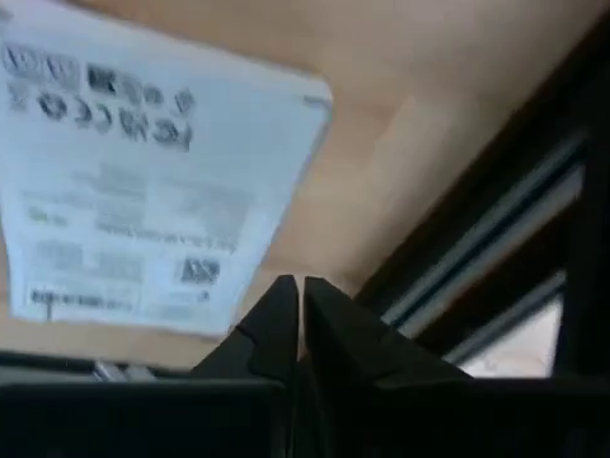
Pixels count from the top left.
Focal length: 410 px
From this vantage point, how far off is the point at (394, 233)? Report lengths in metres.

0.168 metres

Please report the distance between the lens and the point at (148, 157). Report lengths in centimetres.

11.9 centimetres

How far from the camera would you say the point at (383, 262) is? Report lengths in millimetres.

181 millimetres

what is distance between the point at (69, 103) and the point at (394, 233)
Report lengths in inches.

4.8 inches

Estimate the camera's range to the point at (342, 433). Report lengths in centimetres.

7.6 centimetres

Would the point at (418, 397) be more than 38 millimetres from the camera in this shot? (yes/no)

yes

